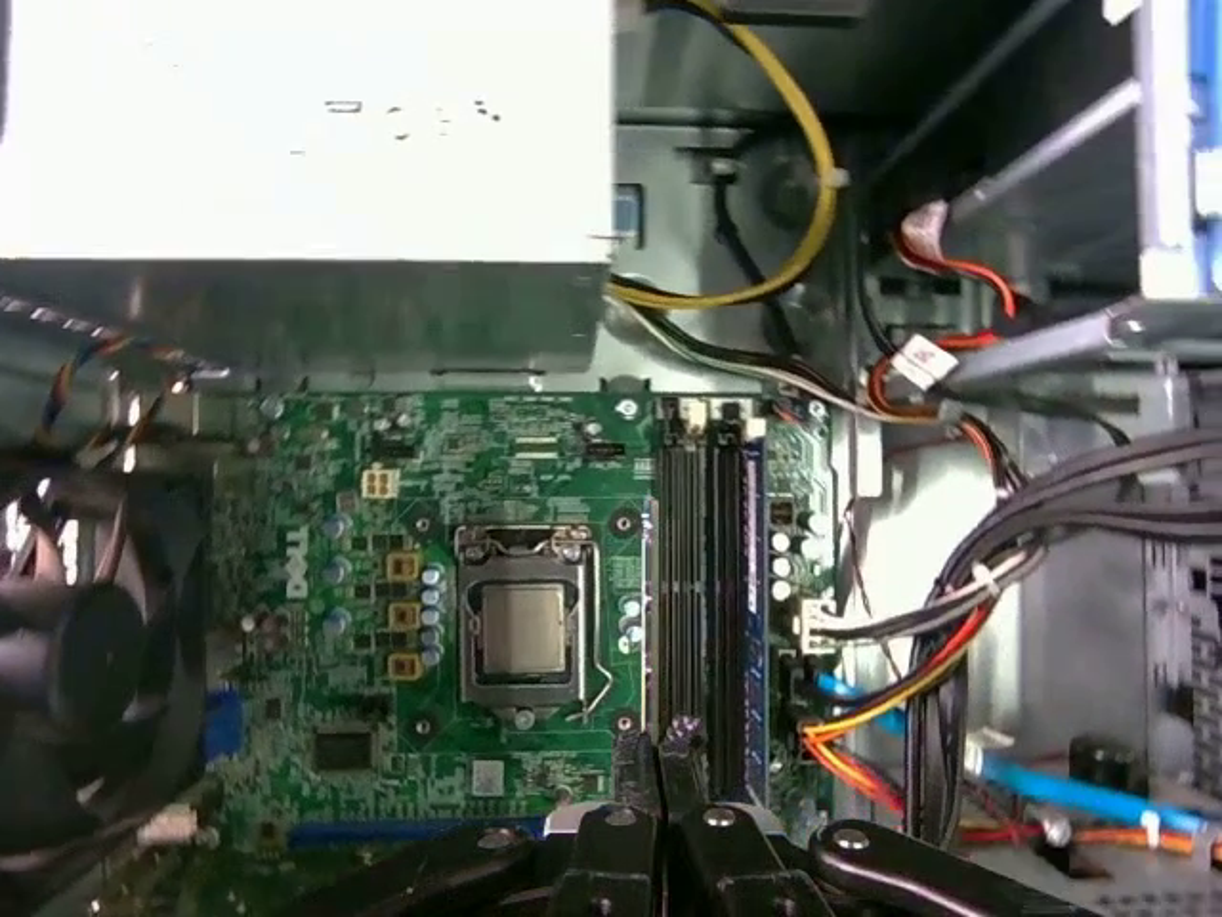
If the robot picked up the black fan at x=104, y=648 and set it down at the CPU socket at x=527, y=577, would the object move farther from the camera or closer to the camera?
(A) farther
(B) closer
(A) farther

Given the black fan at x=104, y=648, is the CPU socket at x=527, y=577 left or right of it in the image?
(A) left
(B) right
(B) right

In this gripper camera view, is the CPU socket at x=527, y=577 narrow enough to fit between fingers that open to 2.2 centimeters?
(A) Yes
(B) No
(B) No

